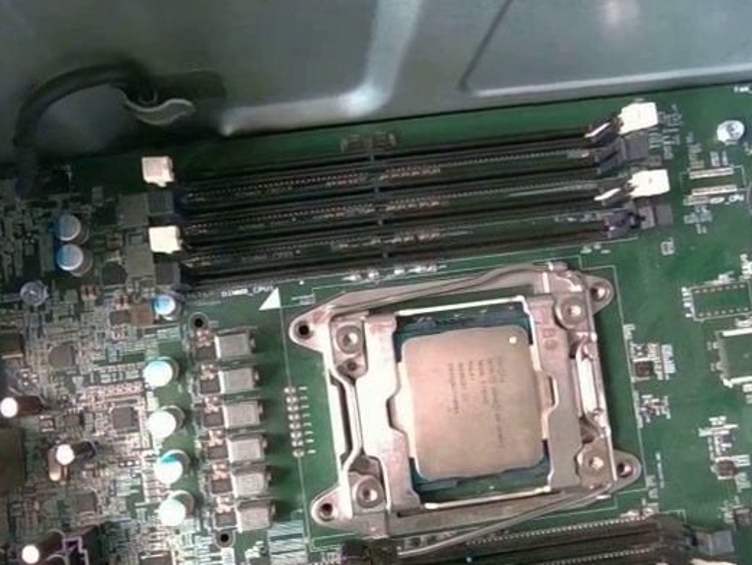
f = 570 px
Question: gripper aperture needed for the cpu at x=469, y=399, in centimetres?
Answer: approx. 4.3 cm

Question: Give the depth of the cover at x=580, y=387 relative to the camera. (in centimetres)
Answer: approx. 17.4 cm

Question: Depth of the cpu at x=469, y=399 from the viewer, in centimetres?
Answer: approx. 16.9 cm

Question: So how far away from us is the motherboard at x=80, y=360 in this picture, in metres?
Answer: approx. 0.176 m

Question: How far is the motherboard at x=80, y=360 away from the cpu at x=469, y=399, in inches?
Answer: approx. 4.7 in

